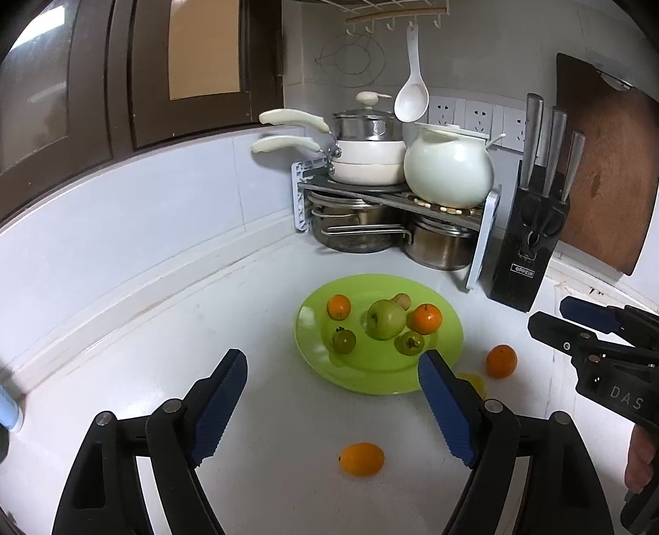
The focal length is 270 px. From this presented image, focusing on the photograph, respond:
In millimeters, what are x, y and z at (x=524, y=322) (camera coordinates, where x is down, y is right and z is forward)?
(85, 314, 336)

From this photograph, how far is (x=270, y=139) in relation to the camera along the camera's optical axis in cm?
44.2

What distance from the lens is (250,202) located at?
0.516m

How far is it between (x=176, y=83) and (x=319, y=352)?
535 millimetres

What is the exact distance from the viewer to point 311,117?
0.430 m

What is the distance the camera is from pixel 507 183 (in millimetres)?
451

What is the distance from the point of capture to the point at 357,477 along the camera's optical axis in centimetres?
18.2

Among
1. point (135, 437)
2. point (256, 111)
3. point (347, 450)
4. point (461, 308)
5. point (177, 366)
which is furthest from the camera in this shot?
point (256, 111)

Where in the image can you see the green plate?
(448,354)

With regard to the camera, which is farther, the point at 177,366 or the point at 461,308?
the point at 461,308

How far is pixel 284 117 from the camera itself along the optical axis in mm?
416

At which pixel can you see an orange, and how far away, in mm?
(362,459), 178 mm

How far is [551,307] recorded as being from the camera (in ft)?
1.181

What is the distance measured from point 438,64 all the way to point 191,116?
1.704 ft

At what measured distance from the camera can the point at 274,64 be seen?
48.0cm

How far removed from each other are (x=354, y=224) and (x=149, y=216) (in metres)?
0.366

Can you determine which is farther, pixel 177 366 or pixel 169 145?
pixel 169 145

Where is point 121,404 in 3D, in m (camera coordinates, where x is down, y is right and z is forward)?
(0.169, -0.269, 0.227)

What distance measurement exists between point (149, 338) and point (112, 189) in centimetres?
24.0
